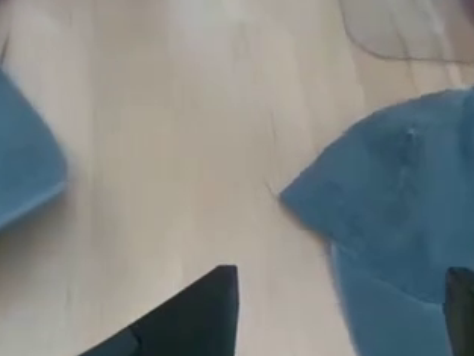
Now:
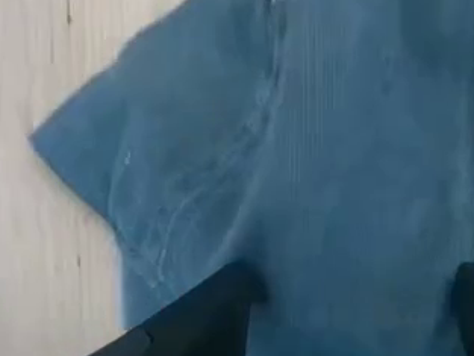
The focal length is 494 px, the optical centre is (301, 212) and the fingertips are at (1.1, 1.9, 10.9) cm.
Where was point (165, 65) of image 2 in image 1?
[348, 162]
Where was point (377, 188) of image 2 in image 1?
[455, 207]
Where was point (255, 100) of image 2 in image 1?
[400, 175]
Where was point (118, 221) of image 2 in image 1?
[334, 232]
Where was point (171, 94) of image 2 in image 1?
[356, 174]
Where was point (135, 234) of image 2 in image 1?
[346, 235]
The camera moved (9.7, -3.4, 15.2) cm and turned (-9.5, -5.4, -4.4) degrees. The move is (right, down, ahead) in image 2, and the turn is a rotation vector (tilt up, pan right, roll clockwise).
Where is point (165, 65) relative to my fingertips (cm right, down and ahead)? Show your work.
In image 1: (348, 162)
Lens distortion: small
Without the rotation = (348, 162) rotated by (9.5, 5.4, 4.4) degrees = (405, 82)
Shift in x = 405 − 165 = 240 px
Pixels from centre = 405 − 301 = 104 px
Depth = (focal length × move right − pixels from centre × move ahead) / shift = (494 × 9.7 − 104 × 15.2) / 240 = (4791.8 − 1580.8) / 240 = 3211 / 240 = 13.4 cm
Right of the camera = (x − centre x) × depth / focal length = (165 − 301) × 13.4 / 494 = -3.7 cm
Down from the camera = (y − centre y) × depth / focal length = (65 − 212) × 13.4 / 494 = -4.0 cm
Offset = (right, down, depth) − fingertips = (-3.7, -4.0, 13.4) − (1.1, 1.9, 10.9) = (-4.8, -5.9, 2.5) cm
Between the fingers? no
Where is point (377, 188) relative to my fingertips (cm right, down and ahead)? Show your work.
In image 1: (455, 207)
Lens distortion: small
Without the rotation = (455, 207) rotated by (9.5, 5.4, 4.4) degrees = (514, 137)
Shift in x = 514 − 377 = 137 px
Pixels from centre = 514 − 301 = 213 px
Depth = (focal length × move right − pixels from centre × move ahead) / shift = (494 × 9.7 − 213 × 15.2) / 137 = (4791.8 − 3237.6) / 137 = 1554.2 / 137 = 11.3 cm
Right of the camera = (x − centre x) × depth / focal length = (377 − 301) × 11.3 / 494 = 1.7 cm
Down from the camera = (y − centre y) × depth / focal length = (188 − 212) × 11.3 / 494 = -0.5 cm
Offset = (right, down, depth) − fingertips = (1.7, -0.5, 11.3) − (1.1, 1.9, 10.9) = (0.6, -2.4, 0.4) cm
Between the fingers? no
